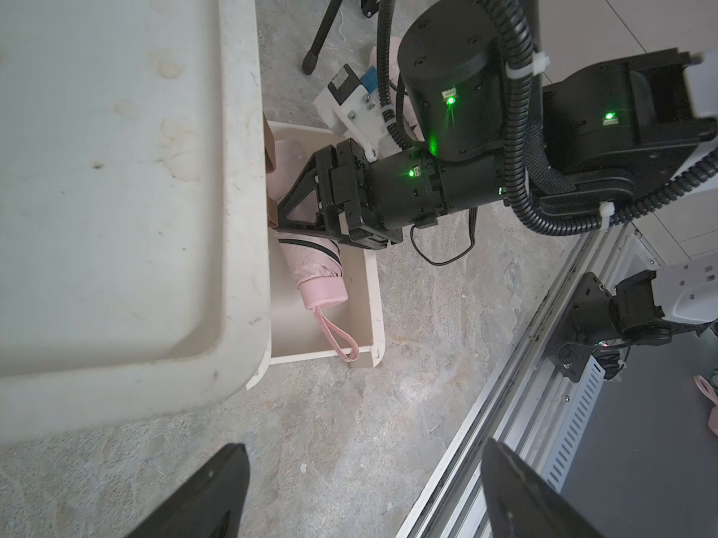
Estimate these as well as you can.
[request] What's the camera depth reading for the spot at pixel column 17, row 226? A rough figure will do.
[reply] 0.10 metres.
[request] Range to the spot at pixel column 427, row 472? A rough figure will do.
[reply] 0.36 metres.
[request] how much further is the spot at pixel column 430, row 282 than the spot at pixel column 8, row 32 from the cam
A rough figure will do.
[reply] 0.32 metres.
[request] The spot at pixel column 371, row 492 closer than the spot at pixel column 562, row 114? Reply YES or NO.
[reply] NO.
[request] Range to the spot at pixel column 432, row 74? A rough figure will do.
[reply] 0.16 metres.
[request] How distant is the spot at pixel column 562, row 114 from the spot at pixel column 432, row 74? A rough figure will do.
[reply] 0.08 metres.
